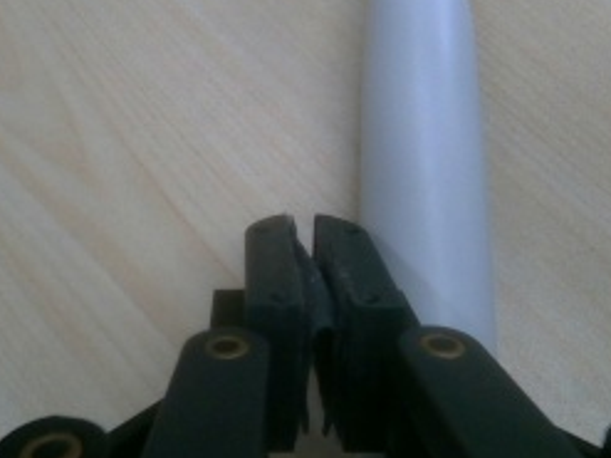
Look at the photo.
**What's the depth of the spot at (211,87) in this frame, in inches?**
5.2 inches

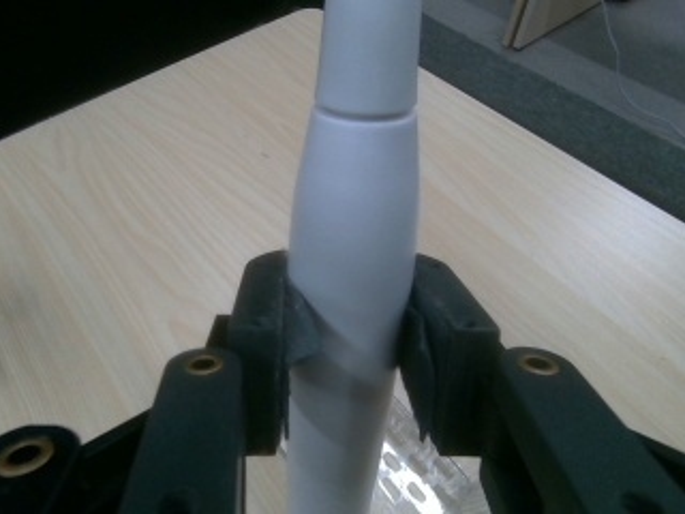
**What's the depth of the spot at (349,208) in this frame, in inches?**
3.1 inches

